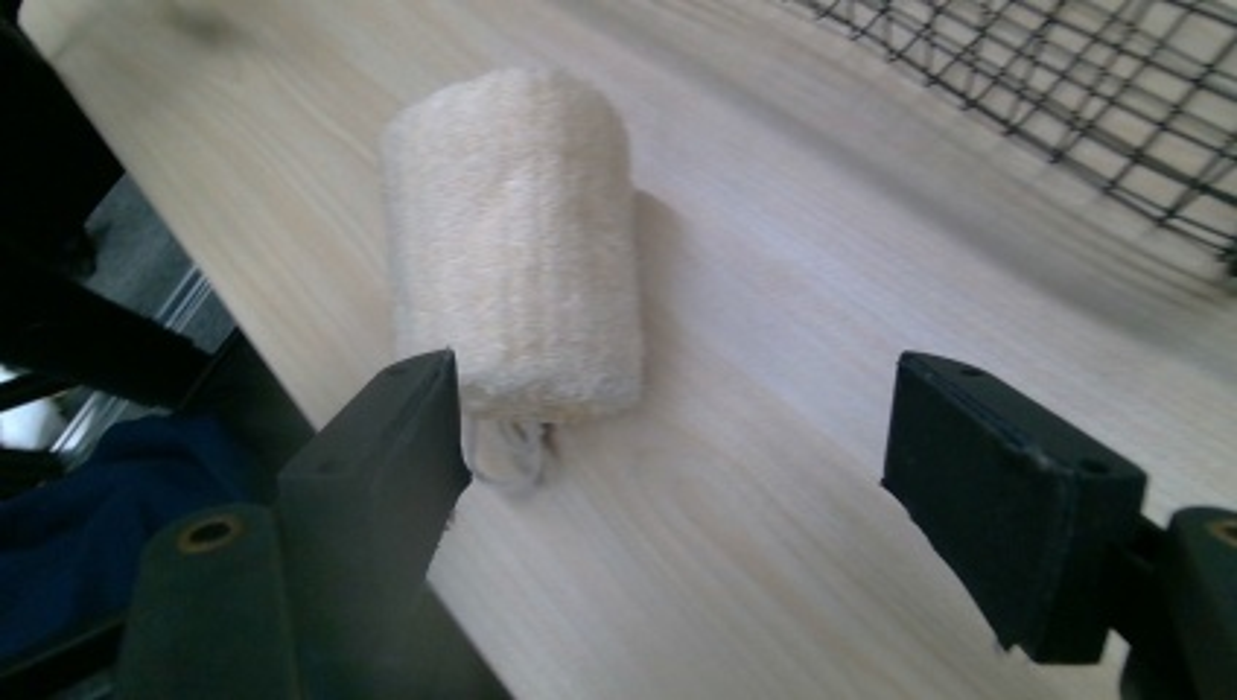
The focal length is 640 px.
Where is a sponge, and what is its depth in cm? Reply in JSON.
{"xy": [503, 153], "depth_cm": 14.3}
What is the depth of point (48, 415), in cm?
133.0
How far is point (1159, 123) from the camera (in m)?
0.15
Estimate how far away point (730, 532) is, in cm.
16.3
